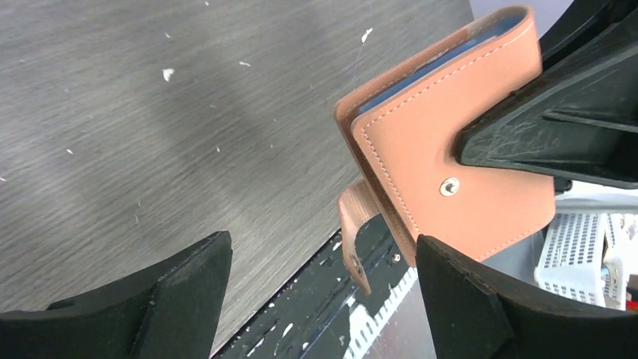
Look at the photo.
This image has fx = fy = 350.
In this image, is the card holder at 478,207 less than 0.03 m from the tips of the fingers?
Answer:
no
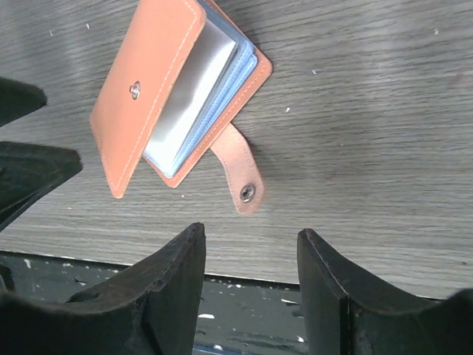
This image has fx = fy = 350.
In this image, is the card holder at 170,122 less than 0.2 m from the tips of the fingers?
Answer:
yes
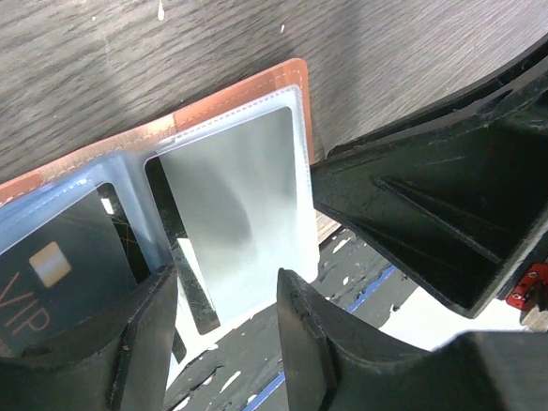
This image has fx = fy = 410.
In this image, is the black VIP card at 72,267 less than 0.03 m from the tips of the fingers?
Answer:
no
